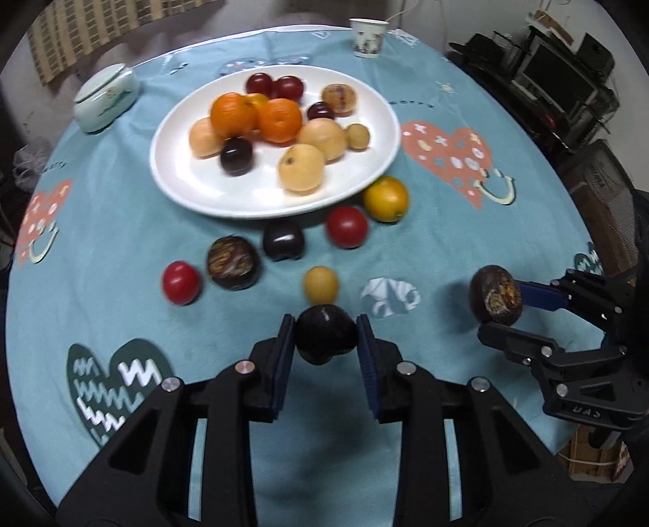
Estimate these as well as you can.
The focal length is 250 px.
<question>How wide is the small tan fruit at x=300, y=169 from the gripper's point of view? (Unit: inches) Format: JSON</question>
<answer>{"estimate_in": 1.4}</answer>
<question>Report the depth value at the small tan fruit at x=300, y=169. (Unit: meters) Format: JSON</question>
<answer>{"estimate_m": 0.179}</answer>
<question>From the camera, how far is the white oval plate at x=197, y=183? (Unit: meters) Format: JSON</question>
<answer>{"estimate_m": 0.200}</answer>
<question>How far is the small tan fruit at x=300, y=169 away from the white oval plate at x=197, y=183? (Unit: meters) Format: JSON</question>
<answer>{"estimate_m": 0.100}</answer>
